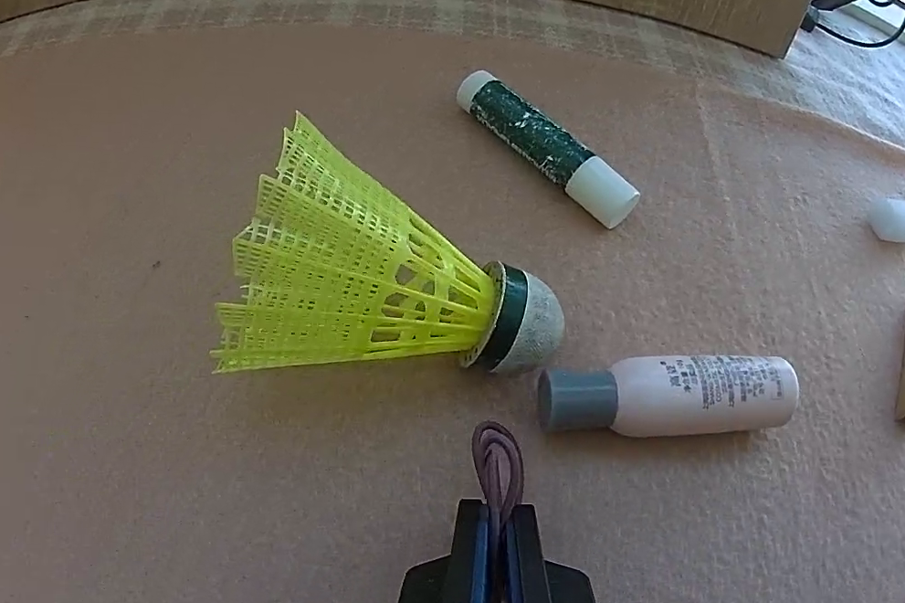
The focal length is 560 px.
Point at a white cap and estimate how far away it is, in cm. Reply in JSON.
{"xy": [595, 185], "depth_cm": 16.3}
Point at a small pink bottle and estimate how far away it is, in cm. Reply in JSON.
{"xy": [647, 395], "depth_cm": 13.2}
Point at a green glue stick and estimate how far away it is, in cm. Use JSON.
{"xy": [525, 127], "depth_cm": 16.7}
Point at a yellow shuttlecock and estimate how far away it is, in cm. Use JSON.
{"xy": [347, 276], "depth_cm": 10.5}
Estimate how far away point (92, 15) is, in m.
0.189
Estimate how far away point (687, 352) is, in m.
0.159
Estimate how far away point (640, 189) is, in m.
0.182
